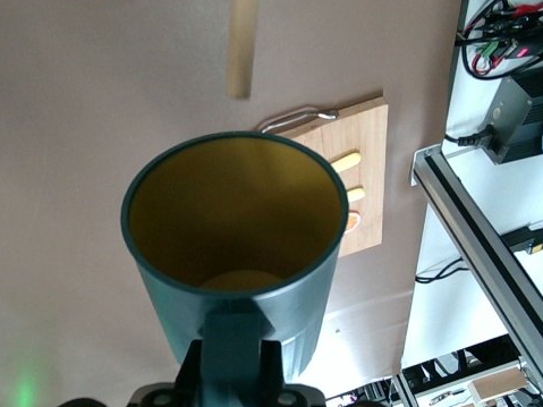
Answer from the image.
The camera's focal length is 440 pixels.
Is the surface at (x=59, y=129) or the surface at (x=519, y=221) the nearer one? I'd say the surface at (x=59, y=129).
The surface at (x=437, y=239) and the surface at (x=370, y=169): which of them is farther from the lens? The surface at (x=437, y=239) is farther.
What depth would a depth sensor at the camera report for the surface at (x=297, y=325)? 6.0 inches, roughly.
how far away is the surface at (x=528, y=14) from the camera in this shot Around 18.9 inches.
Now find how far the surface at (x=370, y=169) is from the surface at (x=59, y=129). Just about 15.4 inches.
